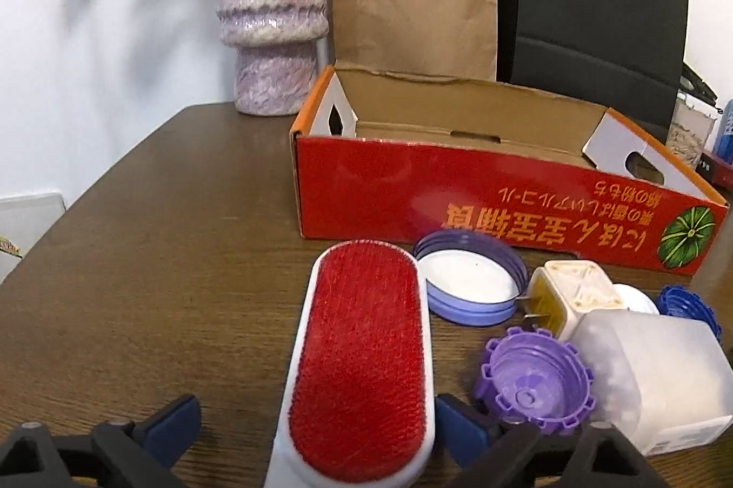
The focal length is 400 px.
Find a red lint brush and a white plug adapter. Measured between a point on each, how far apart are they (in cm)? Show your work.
Red lint brush: at (363, 361), depth ≈ 14.6 cm
White plug adapter: at (574, 295), depth ≈ 16.5 cm
Offset across the image ≈ 10.8 cm
Depth offset = 16.5 − 14.6 = 1.9 cm
Total distance = √(offset across the image² + depth offset²) = √(10.8² + 1.9²) = 11.0 cm
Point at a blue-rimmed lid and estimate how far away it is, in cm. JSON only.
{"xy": [471, 285], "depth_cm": 21.2}
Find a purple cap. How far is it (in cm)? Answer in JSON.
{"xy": [535, 381], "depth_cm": 15.3}
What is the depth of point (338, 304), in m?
0.168
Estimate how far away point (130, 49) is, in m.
0.499
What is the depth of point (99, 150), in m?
0.627
